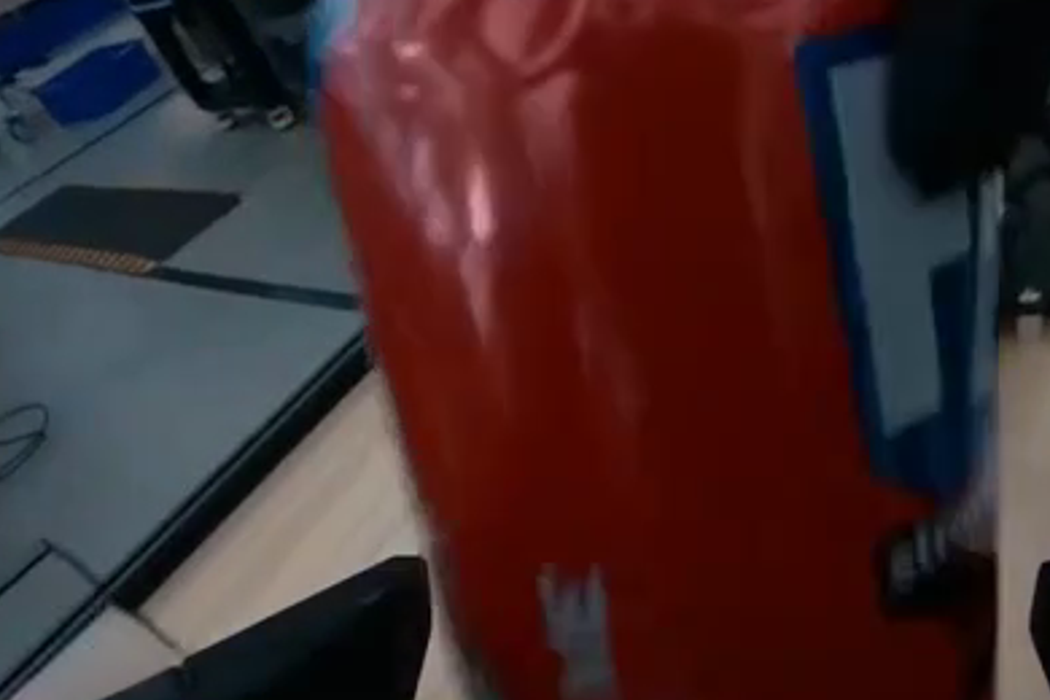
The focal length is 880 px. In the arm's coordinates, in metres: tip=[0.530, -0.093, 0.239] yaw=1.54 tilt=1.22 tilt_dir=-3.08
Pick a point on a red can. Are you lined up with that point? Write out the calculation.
Red can: pixel (631, 364)
Spot straight below the gripper: (740, 603)
Error right in the image: about -0.002 m
Error up in the image: about -0.011 m (measured parallel to the ground, though from here the point appears above the landing spot)
Image right, in the arm's axes = (cos(yaw), sin(yaw)) = (cos(1.54), sin(1.54)) = (0.031, 1.000)
Image up, in the arm's axes = (-sin(yaw), cos(yaw)) = (-1.000, 0.031)
Move = error right * image right + error up * image up = -0.002 * (0.031, 1.000) + (-0.011) * (-1.000, 0.031) = (0.011, -0.002) m
Goal = tip + move = (0.530, -0.093) + (0.011, -0.002) = (0.541, -0.095) m
Distance to move = sqrt(0.011^2 + (-0.002)^2) = 0.011 m
Lined up (within 0.02 m)? 0.011 < 0.02, so yes
